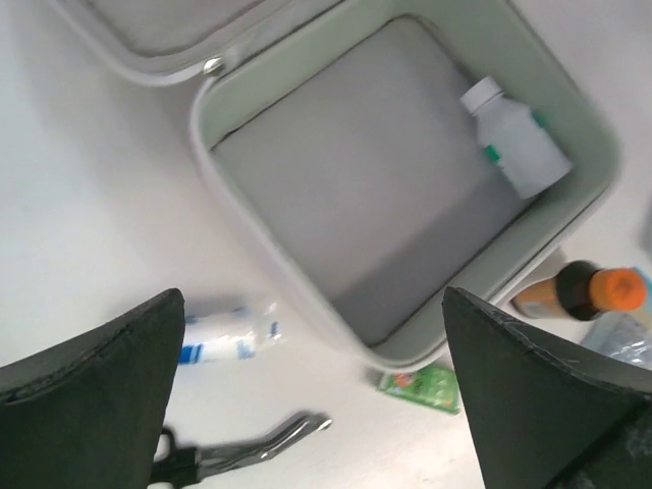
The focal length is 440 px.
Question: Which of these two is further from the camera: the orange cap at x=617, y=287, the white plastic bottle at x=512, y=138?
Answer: I think the white plastic bottle.

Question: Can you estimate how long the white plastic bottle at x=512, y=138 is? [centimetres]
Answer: 9.9 centimetres.

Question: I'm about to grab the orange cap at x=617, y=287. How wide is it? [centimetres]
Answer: Close to 3.5 centimetres.

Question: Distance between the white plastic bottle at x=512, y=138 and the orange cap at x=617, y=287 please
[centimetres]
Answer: Roughly 13.4 centimetres.

